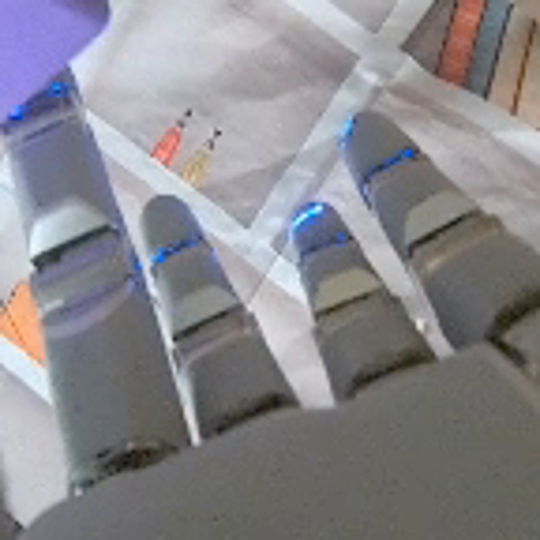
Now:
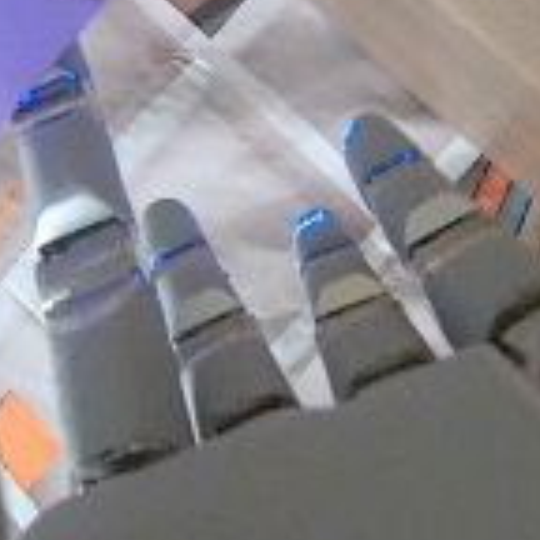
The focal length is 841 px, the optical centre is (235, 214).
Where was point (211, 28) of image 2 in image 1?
out of view
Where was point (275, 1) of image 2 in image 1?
out of view
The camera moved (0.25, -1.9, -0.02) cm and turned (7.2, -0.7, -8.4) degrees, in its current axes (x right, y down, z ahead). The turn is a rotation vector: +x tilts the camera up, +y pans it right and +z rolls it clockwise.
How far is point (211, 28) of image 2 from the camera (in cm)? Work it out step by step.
Match in image 1: out of view, so can't triangulate
Depth by eye: about 61.1 cm
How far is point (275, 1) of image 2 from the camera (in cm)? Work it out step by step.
Match in image 1: out of view, so can't triangulate
Depth by eye: about 60.5 cm
